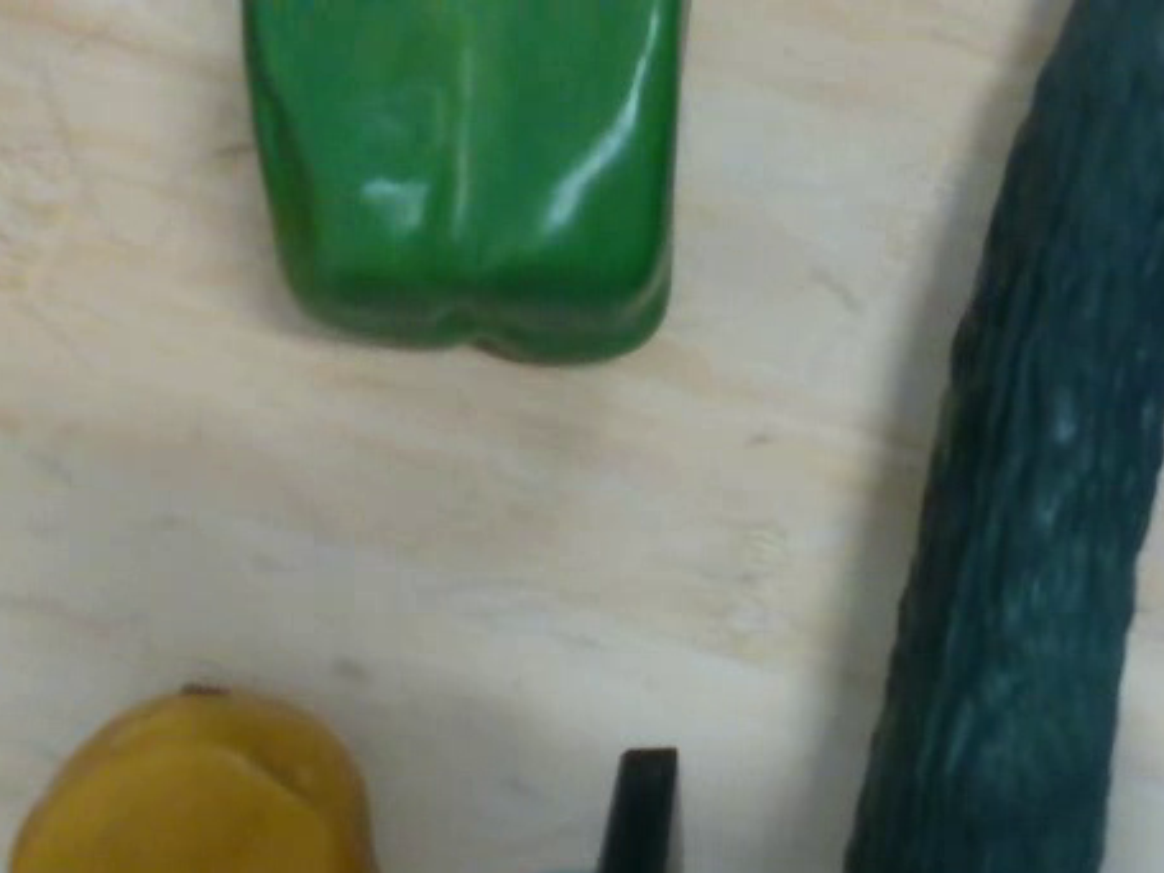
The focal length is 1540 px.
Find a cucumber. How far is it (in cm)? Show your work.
Position in the image: (1045, 562)
Opposite edges: (925, 489), (1146, 528)
Apparent span = sqrt((1146 - 925)**2 + (528 - 489)**2) = 224 px
Actual span ~ 3.4 cm
Depth = focal length * actual span / apparent span = 1540 * 3.4 / 224 = 23.4 cm
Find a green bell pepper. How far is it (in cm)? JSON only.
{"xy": [465, 167], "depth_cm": 20.3}
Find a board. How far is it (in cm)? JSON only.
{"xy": [458, 562], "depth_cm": 25.2}
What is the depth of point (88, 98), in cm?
25.6
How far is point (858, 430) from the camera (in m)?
0.260
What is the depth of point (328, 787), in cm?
20.6
